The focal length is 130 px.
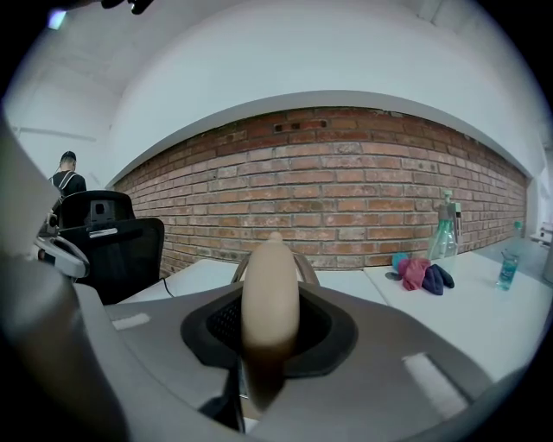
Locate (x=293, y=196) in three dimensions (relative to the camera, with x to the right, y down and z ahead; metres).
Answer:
(0.077, -0.080, 0.539)

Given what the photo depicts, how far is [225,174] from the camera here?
24.01 inches

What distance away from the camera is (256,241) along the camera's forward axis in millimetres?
594

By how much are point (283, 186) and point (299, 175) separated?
0.08 metres

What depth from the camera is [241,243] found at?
2.013ft

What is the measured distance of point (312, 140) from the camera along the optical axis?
19.70 inches

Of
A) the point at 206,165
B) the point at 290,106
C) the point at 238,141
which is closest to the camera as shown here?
the point at 290,106

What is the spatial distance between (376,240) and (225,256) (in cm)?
71.5

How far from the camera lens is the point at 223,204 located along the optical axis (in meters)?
0.62

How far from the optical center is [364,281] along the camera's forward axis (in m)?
0.39

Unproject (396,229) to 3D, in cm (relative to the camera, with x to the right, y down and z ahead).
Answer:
(52.1, 6.0, 44.2)

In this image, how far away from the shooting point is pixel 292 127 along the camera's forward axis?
0.51 m

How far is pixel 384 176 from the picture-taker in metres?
0.44

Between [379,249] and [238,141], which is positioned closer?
[379,249]

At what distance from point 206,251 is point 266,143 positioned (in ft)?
2.11

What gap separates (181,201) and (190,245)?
276 mm
